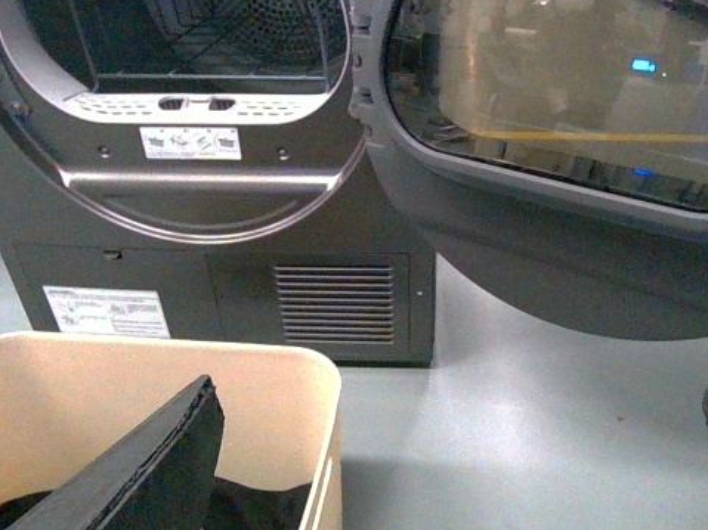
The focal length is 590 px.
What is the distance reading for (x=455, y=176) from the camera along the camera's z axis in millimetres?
532

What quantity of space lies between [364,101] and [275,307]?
0.36 meters

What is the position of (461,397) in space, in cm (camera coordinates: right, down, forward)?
(15.0, 18.4, 80.9)

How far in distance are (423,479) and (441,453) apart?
0.147 feet

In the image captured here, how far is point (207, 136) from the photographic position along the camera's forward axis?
717 mm

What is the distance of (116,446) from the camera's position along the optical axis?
0.269ft

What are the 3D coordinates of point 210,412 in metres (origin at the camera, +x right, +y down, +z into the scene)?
(-0.023, 0.024, 0.098)

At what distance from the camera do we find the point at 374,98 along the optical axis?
21.24 inches

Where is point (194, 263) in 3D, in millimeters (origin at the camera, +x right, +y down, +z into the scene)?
(-210, -2, 799)

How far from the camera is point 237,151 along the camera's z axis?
72.0 cm

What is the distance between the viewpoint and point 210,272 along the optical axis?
804 mm

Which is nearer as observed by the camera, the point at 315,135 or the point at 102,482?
the point at 102,482

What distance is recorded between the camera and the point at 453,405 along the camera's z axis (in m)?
0.80

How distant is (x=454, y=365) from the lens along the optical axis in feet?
2.83

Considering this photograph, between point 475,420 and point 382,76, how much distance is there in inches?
18.59

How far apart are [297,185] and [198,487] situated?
2.116 ft

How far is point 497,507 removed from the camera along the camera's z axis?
0.66 metres

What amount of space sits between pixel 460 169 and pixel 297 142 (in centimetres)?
24.3

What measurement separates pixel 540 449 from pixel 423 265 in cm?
27.6

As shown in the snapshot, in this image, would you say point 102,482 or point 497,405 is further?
point 497,405
